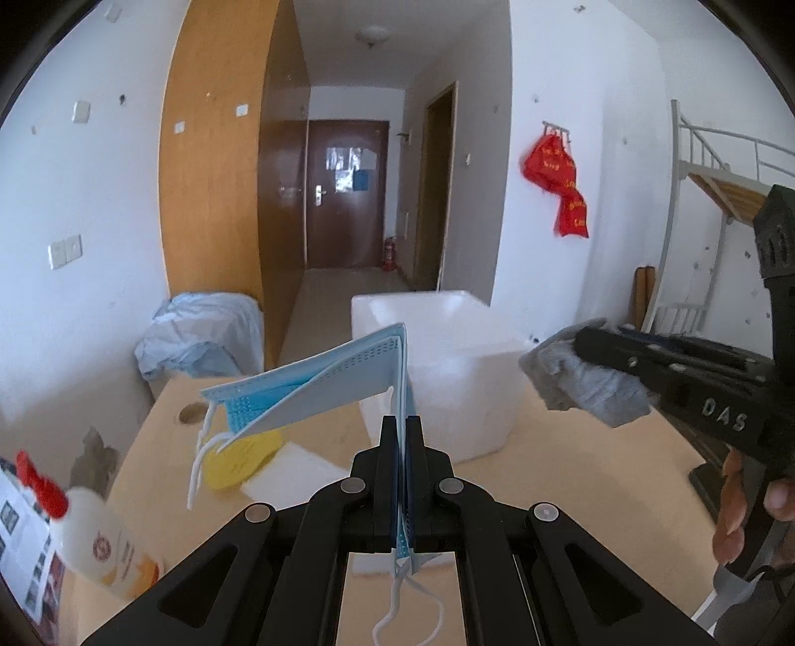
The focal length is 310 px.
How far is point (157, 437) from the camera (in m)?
0.337
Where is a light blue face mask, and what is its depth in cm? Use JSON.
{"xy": [318, 382], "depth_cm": 11.3}
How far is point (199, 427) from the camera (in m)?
0.375
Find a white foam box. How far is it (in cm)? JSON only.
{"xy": [447, 367], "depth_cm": 27.1}
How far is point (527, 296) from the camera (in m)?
1.701
